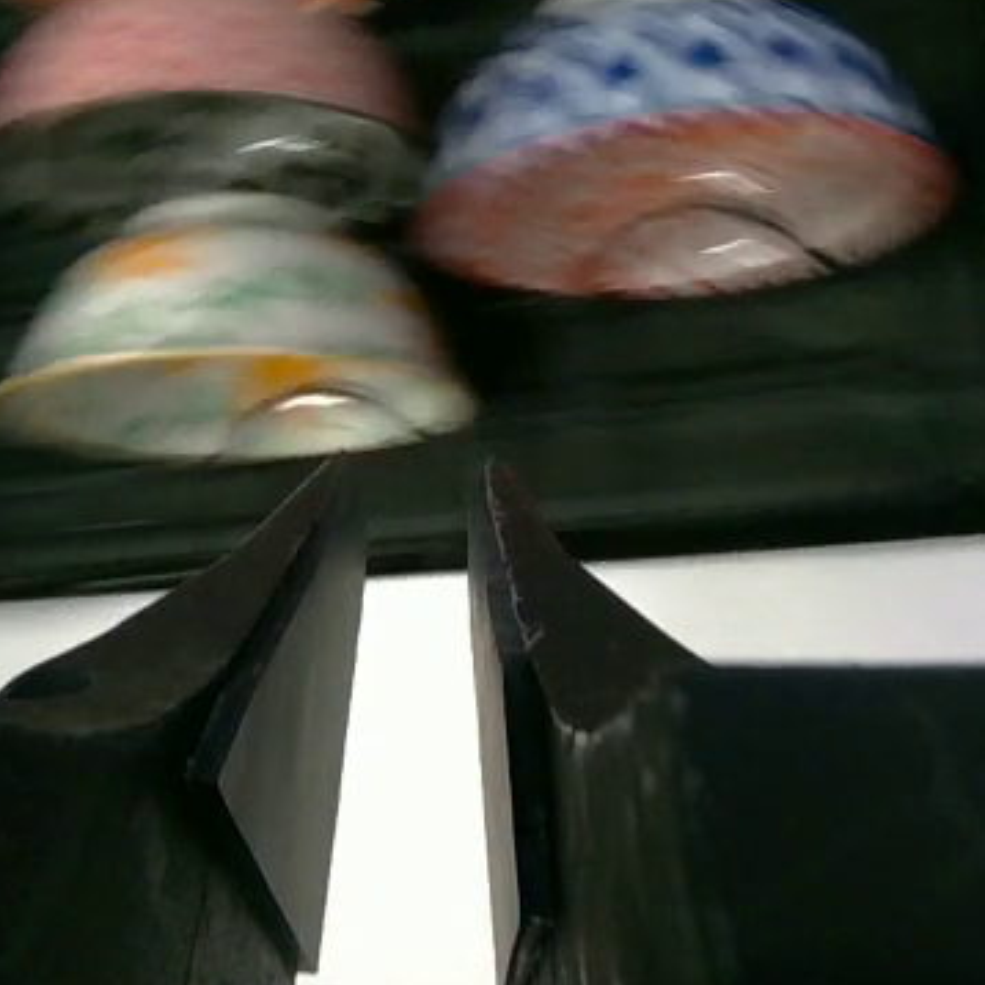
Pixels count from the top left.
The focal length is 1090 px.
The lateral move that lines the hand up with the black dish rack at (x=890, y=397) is 140 mm right.
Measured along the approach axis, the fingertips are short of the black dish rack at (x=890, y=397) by 122 mm.
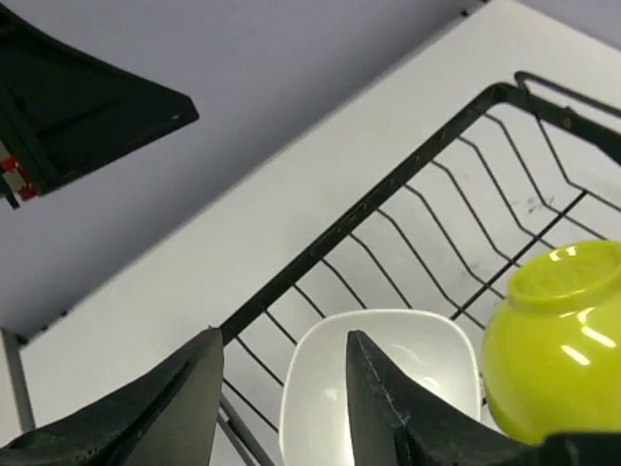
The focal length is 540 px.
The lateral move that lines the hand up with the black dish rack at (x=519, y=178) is 201 mm right.
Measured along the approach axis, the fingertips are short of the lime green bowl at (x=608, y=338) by 34 mm.
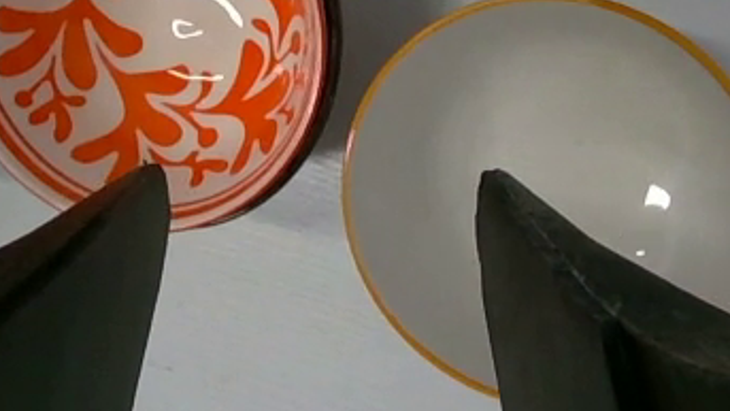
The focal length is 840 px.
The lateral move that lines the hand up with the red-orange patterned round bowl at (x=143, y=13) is 63 mm left.
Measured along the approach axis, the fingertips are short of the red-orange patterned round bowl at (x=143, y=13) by 113 mm.
